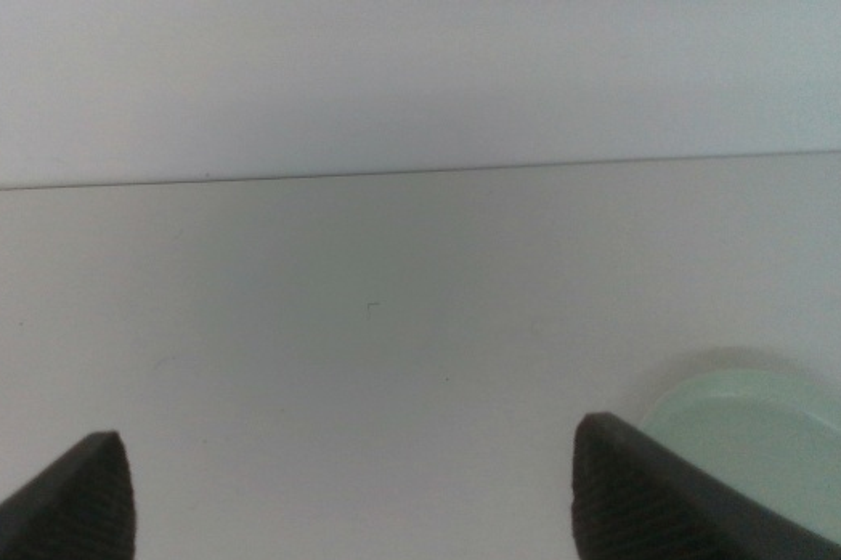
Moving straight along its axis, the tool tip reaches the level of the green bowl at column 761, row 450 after 29 centimeters.
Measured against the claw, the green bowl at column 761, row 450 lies right.
